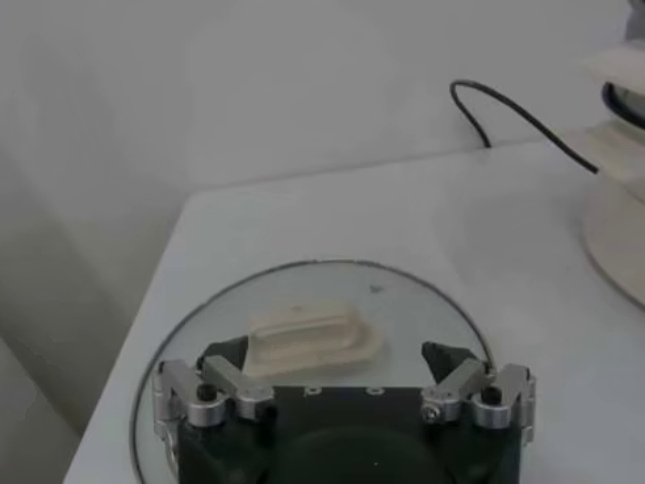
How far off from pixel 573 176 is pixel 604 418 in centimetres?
35.2

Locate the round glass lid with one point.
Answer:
(220, 296)

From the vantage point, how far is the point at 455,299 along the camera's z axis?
39.4cm

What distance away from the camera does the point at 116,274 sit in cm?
71.6

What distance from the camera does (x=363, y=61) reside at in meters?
0.57

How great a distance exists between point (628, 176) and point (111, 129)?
591 mm

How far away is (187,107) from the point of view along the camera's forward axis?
58.2 cm

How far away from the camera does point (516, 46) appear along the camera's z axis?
572 mm

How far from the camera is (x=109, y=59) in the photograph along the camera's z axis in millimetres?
542

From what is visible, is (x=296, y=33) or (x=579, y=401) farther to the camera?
(x=296, y=33)

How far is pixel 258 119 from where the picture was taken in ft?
1.96

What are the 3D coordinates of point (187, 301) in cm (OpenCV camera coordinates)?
(-13.7, 6.1, 43.5)

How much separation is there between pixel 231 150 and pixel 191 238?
0.16 m

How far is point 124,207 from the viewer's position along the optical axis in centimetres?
65.2

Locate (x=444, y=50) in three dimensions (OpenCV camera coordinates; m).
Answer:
(0.160, -0.250, 0.568)

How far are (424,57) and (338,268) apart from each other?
322mm

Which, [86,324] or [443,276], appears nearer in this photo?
[443,276]
